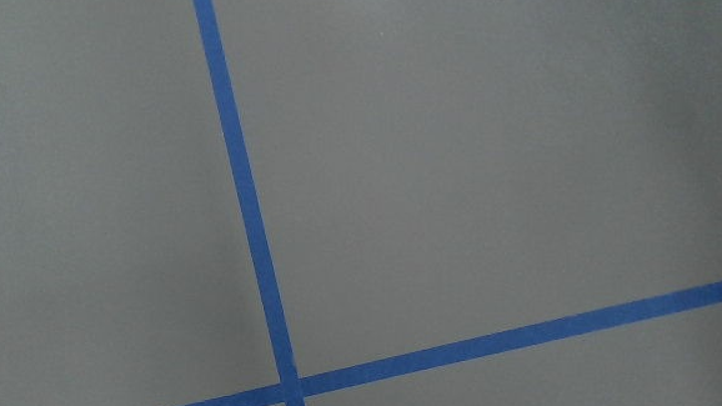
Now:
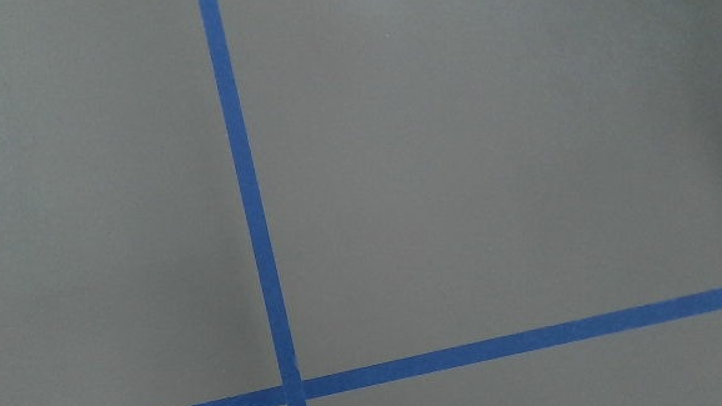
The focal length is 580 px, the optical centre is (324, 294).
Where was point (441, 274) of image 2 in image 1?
[437, 270]
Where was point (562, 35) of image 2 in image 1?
[556, 32]
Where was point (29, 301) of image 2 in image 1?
[26, 302]
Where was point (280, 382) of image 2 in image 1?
[277, 380]
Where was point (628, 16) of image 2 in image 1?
[621, 12]
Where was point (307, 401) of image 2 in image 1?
[305, 399]
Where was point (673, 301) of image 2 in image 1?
[669, 295]
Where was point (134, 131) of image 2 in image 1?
[130, 131]
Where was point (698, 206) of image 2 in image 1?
[693, 201]
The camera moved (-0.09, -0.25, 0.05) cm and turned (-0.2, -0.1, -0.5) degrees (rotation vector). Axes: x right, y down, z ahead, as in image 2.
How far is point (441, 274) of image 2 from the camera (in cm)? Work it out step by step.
Match in image 1: (437, 270)
Lens distortion: small
Without the rotation = (437, 270) rotated by (0.2, 0.1, 0.5) degrees = (438, 269)
Parallax in y = 269 - 274 = -5 px, too small to triangulate
Estimated depth ≈ 29.3 cm
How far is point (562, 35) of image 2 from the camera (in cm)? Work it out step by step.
Match in image 1: (556, 32)
Lens distortion: small
Without the rotation = (556, 32) rotated by (0.2, 0.1, 0.5) degrees = (560, 31)
Parallax in y = 31 - 35 = -4 px, too small to triangulate
Estimated depth ≈ 29.2 cm
